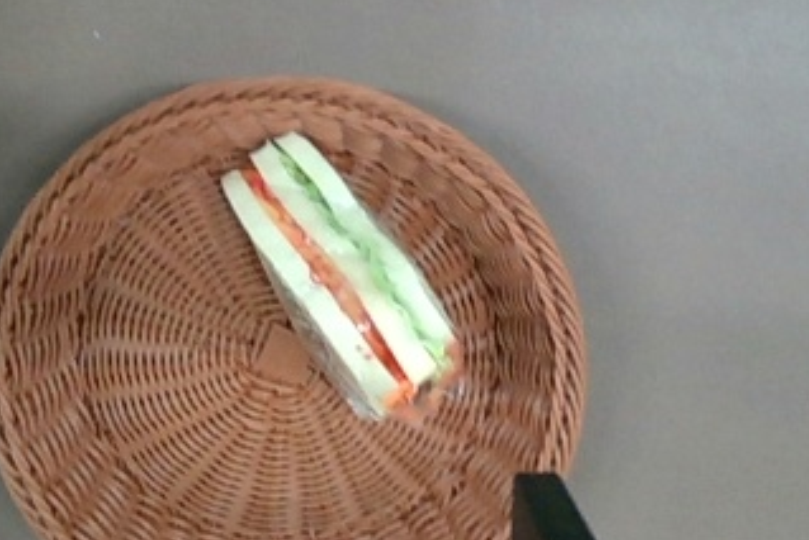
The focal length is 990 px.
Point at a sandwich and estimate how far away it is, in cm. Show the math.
Position in the image: (356, 292)
Endpoints: (291, 308), (393, 242)
Apparent size = √((393 - 291)² + (308 - 242)²) = 121 px
True size ≈ 5.3 cm
Depth = focal length × true size / apparent size = 990 × 5.3 / 121 = 43.4 cm
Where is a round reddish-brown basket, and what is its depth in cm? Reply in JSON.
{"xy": [176, 450], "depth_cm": 52.2}
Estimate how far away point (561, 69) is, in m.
0.51
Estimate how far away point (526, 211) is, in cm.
46.1
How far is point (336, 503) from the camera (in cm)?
52.5
